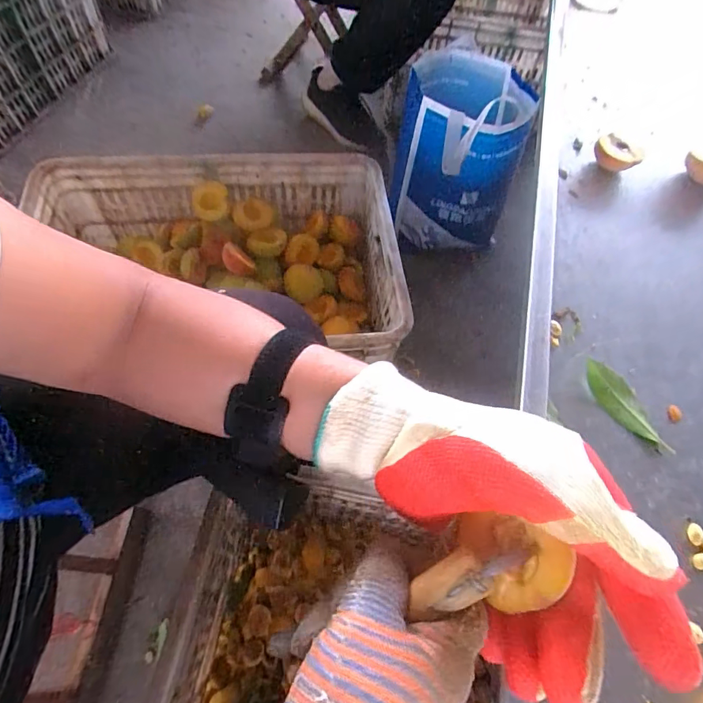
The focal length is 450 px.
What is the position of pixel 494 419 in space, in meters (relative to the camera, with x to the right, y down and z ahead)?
(0.072, 0.034, 0.227)

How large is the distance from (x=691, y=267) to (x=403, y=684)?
1.833 feet

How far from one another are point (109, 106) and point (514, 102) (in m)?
1.173

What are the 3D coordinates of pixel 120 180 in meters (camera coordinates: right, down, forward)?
(-0.371, -0.275, 0.723)

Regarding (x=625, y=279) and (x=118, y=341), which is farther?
(x=625, y=279)

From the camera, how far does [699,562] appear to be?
14.00 inches

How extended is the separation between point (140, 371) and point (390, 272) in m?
0.431

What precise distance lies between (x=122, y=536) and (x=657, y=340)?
29.82 inches

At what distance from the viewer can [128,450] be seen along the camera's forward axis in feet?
1.311

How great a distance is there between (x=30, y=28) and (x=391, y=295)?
1.218 metres

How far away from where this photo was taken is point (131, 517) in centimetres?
69.9

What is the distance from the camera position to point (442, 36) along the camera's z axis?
3.541ft

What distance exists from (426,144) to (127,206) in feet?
1.772

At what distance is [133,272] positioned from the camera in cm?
27.3

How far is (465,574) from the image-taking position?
0.699 ft

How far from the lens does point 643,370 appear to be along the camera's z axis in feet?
1.467

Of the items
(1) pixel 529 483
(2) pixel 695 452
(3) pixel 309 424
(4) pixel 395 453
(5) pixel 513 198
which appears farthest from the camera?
(5) pixel 513 198

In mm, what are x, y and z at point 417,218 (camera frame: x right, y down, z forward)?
(143, -289, 973)

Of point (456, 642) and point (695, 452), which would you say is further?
point (695, 452)

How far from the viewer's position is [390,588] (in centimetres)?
21.3

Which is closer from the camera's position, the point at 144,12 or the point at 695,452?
the point at 695,452

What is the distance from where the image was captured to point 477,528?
241 mm

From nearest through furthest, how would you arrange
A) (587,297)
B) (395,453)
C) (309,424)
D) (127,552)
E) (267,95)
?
1. (395,453)
2. (309,424)
3. (587,297)
4. (127,552)
5. (267,95)
